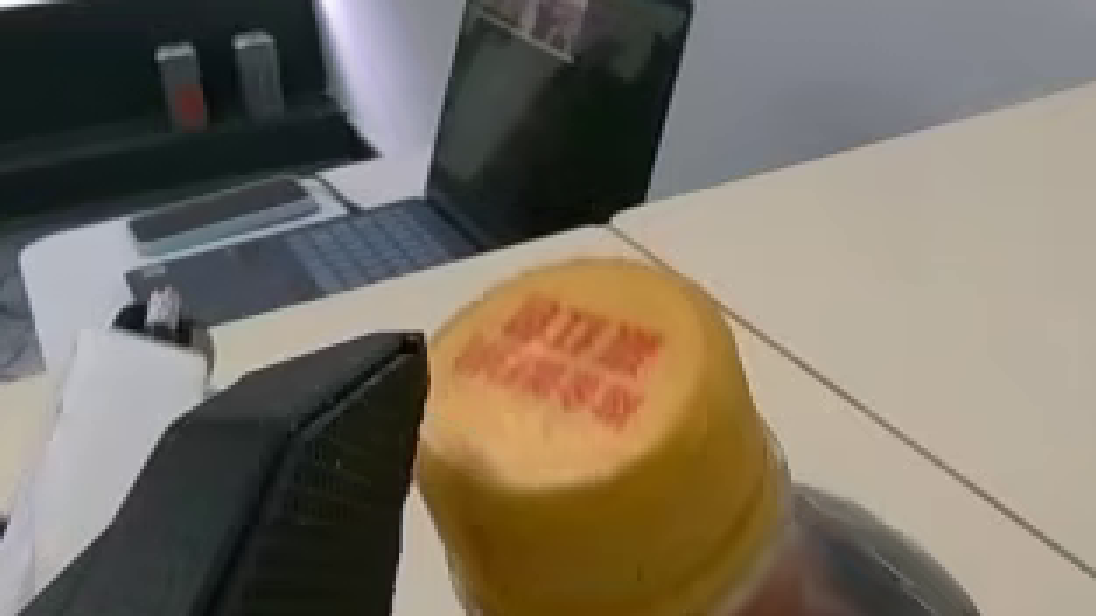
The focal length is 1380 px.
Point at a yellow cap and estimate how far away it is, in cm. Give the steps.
Position in the image: (604, 491)
Opposite edges: (434, 515), (750, 401)
Apparent size = sqrt((750 - 434)^2 + (515 - 401)^2) = 336 px
Physical size: about 2.3 cm
Distance = focal length * physical size / apparent size = 1380 * 2.3 / 336 = 9.4 cm
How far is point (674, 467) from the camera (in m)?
0.088
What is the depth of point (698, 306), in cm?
9.8
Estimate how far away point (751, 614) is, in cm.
9.3
